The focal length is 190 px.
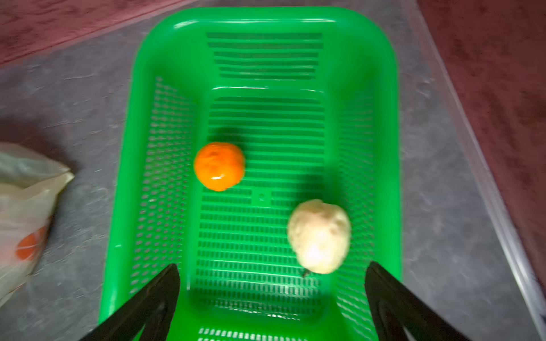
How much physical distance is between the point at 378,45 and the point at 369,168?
11.3cm

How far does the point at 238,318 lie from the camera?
25.0cm

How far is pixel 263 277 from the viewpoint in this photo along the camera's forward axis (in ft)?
0.851

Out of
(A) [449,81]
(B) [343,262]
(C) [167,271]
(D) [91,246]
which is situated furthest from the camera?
(A) [449,81]

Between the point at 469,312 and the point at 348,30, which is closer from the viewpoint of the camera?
the point at 348,30

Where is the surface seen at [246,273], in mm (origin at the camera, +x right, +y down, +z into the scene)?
(-31, 138, 261)

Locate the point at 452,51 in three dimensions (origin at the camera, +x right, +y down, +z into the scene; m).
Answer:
(0.294, -0.172, 0.306)

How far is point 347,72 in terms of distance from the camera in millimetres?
233

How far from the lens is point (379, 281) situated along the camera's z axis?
80 millimetres

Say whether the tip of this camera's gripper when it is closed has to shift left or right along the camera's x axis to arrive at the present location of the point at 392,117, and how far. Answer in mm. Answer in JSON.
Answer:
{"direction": "right", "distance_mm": 114}

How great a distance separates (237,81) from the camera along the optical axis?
11.21 inches

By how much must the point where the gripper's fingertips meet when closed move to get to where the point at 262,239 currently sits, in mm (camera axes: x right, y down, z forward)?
(-9, 45, 171)

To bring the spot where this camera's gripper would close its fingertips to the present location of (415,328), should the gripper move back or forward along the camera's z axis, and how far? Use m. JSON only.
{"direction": "back", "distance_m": 0.033}

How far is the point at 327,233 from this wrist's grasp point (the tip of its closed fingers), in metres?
0.114

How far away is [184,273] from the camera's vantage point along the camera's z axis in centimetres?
26.2

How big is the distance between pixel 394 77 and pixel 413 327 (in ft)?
0.622

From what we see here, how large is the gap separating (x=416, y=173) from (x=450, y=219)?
2.71 inches

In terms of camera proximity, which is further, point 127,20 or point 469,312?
point 127,20

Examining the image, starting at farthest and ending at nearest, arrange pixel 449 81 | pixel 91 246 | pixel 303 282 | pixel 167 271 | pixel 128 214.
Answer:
pixel 449 81
pixel 91 246
pixel 303 282
pixel 128 214
pixel 167 271

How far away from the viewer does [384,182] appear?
6.74 inches

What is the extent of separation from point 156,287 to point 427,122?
34.7 centimetres

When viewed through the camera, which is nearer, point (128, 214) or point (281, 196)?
point (128, 214)

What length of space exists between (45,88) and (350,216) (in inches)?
20.04

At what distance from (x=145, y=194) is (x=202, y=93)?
0.523 ft

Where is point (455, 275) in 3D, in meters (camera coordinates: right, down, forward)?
(0.241, 0.133, 0.247)

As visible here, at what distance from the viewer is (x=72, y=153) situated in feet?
0.986

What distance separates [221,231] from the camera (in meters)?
0.269
